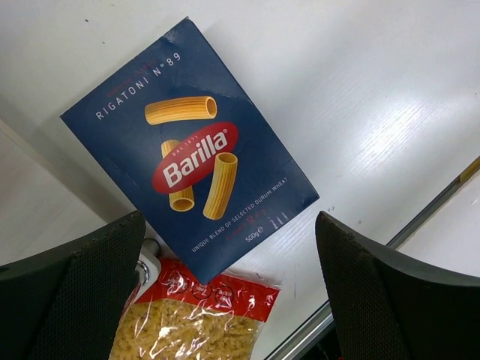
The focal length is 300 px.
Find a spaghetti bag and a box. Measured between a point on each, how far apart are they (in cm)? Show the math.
Spaghetti bag: pixel (184, 319), depth ≈ 32.1 cm
Box: pixel (170, 125), depth ≈ 25.1 cm
Offset in the image plane ≈ 19.8 cm
Depth offset = 32.1 - 25.1 = 7.0 cm
Total distance = √(offset in the image plane² + depth offset²) = √(19.8² + 7.0²) = 21.0 cm
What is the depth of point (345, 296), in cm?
10.4
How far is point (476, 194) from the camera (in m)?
0.355
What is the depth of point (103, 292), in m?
0.103
